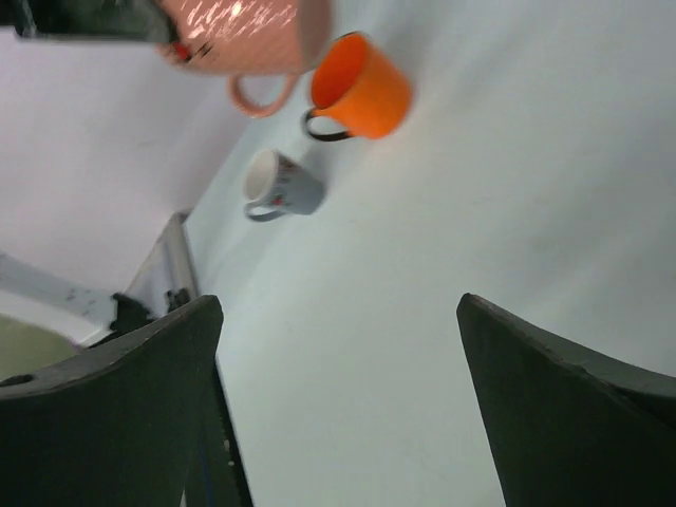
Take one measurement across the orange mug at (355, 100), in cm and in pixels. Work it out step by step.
Real size ≈ 11.7 cm
Opposite edges: (328, 141), (385, 56)
Apparent size = √((385 - 328)² + (141 - 56)²) = 102 px
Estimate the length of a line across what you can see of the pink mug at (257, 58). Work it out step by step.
Real size ≈ 8.4 cm
Opposite edges: (165, 58), (319, 58)
Apparent size = 319 - 165 = 154 px
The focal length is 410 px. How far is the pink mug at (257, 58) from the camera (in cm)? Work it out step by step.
Distance from the camera = focal length · real size / apparent size = 410 · 8.4 / 154 = 22.4 cm
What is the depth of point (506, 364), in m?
0.108
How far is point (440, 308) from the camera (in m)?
0.372
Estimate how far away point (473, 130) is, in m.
0.397
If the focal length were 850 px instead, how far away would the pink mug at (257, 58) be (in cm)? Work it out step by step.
Distance from the camera = focal length · real size / apparent size = 850 · 8.4 / 154 = 46.4 cm
